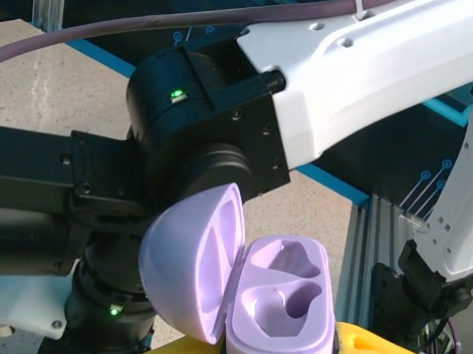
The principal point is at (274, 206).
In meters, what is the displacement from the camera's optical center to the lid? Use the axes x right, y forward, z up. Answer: [-0.014, 0.069, -0.007]
